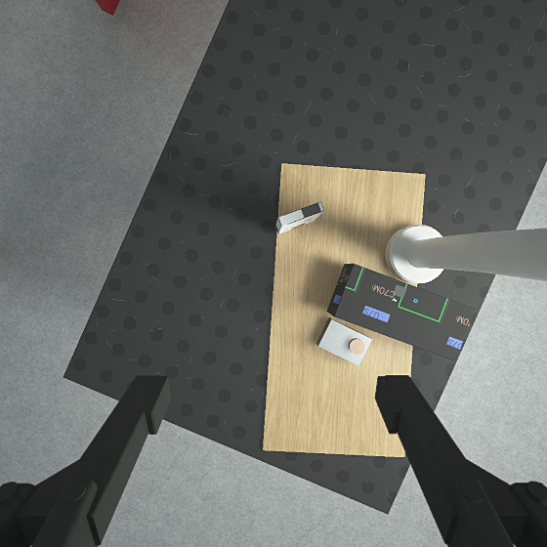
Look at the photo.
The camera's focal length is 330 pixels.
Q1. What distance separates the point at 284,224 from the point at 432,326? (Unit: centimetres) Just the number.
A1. 25.6

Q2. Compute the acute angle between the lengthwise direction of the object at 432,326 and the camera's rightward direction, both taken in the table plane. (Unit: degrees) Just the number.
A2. 20

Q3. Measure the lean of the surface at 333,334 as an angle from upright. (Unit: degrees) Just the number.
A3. 90

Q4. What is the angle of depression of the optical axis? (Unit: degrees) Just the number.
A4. 88

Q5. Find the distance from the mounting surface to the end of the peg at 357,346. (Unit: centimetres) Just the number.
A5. 0.7

